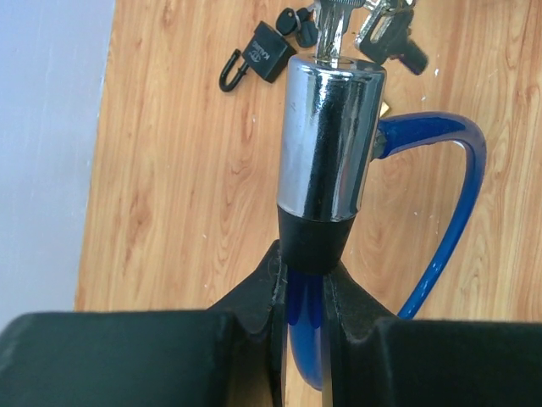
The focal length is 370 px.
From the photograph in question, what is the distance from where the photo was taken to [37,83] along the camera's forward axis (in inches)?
23.44

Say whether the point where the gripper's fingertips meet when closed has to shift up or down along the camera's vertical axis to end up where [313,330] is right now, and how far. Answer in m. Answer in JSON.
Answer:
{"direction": "down", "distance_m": 0.020}

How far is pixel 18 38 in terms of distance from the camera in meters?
0.57

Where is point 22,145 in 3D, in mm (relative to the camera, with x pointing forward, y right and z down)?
(589, -373, -87)

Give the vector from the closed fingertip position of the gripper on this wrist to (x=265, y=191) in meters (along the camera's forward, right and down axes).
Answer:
(0.291, -0.020, -0.035)

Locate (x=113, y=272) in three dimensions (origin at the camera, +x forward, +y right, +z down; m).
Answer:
(0.609, -0.249, 0.110)

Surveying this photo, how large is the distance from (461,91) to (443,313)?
20.0 centimetres

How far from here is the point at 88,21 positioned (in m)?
0.64

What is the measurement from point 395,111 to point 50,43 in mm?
549

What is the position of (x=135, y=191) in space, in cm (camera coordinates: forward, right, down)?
(59.1, -20.8, -1.9)

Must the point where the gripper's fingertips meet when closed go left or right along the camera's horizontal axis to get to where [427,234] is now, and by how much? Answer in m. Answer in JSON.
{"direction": "right", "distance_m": 0.129}

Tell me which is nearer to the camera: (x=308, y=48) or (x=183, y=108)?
(x=308, y=48)

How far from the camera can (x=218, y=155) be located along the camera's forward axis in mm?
490

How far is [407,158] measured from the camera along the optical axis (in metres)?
0.34

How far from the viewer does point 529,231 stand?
275mm

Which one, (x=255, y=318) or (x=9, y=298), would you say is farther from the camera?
(x=9, y=298)

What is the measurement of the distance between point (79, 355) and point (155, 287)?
0.54m

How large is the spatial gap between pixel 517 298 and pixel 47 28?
71.7cm

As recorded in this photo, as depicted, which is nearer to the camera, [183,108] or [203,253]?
[203,253]

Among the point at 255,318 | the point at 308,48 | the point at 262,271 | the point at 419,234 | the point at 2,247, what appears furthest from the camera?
the point at 2,247

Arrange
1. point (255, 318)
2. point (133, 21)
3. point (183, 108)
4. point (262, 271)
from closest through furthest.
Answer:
point (255, 318)
point (262, 271)
point (183, 108)
point (133, 21)

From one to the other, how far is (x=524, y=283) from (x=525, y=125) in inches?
5.11

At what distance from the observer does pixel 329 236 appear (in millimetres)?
100

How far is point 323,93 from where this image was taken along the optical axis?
0.269ft

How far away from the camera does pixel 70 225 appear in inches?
25.85

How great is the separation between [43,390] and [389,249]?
1.117 ft

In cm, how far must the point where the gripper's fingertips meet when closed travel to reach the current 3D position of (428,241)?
21.8
